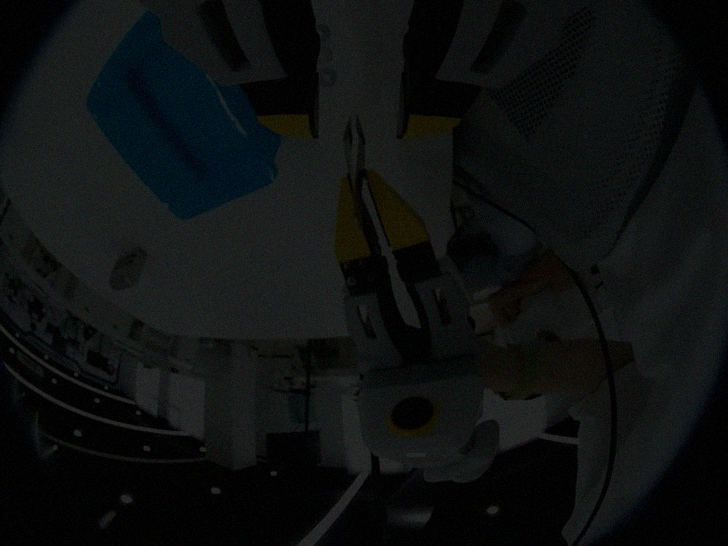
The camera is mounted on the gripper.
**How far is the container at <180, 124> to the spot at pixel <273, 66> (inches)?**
7.3

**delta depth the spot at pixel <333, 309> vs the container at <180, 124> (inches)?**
14.2

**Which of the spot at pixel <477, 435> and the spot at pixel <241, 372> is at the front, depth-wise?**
spot at pixel <477, 435>

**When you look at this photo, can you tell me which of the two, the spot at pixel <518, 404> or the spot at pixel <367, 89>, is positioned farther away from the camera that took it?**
spot at pixel <518, 404>

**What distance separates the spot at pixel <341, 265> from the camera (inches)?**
5.3

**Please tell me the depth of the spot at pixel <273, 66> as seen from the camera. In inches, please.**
1.9

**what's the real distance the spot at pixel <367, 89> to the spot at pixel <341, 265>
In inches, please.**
5.3

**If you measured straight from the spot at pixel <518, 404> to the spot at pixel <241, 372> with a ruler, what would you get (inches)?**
185.8

